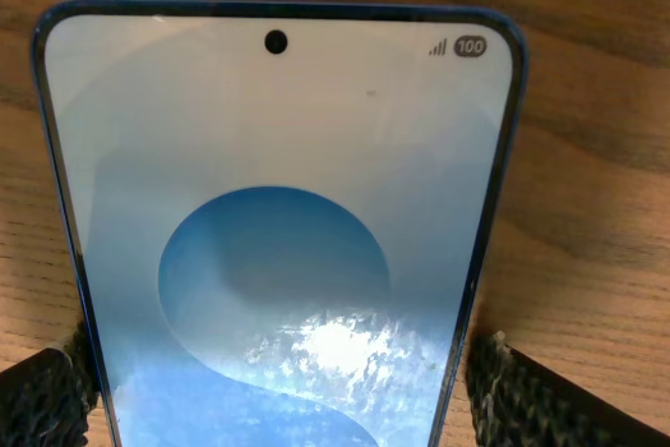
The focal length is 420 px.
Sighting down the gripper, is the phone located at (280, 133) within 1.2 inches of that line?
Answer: no
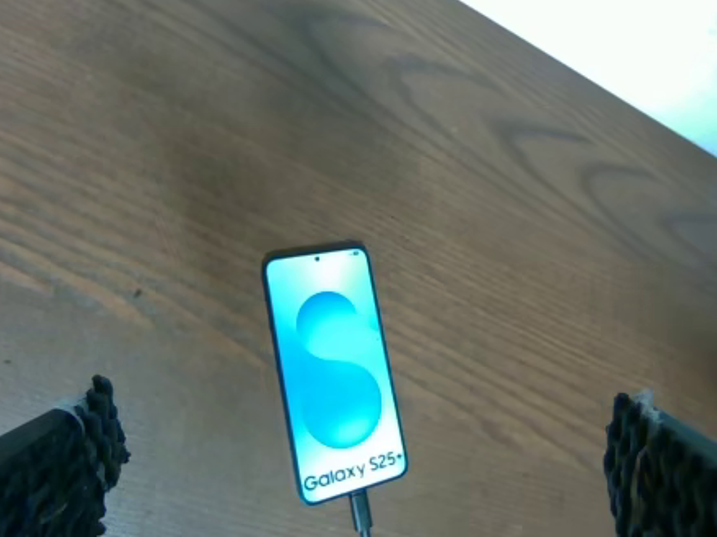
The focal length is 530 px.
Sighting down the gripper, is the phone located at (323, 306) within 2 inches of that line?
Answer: no
